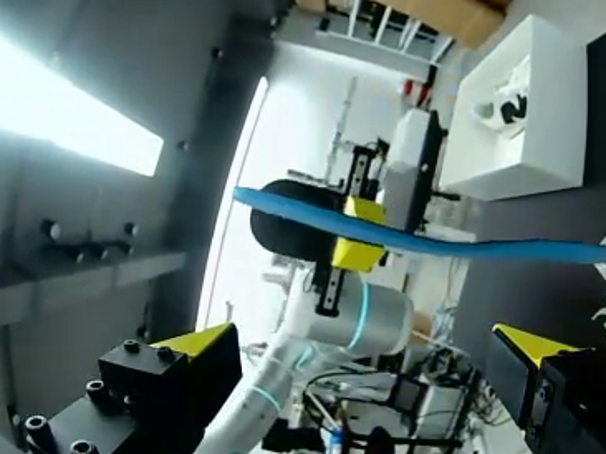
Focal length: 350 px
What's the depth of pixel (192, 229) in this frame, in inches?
It's about 200.8in away.

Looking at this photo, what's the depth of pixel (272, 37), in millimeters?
The depth is 4884mm.

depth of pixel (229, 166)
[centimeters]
Its depth is about 503.7cm.

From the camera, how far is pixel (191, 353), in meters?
Roughly 0.087m from the viewpoint.

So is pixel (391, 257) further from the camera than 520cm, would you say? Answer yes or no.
no

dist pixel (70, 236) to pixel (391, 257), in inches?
approx 140.2in

